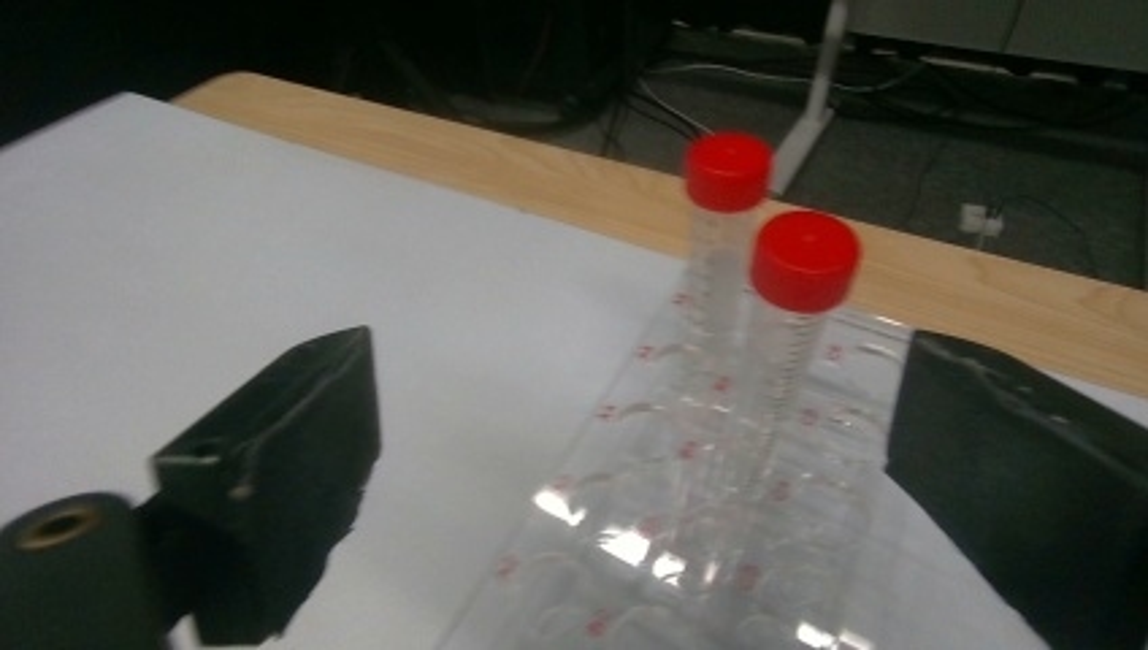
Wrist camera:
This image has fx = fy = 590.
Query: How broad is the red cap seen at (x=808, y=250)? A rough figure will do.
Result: 0.02 meters.
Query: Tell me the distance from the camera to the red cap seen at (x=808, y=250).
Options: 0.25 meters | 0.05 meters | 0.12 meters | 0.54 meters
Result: 0.12 meters
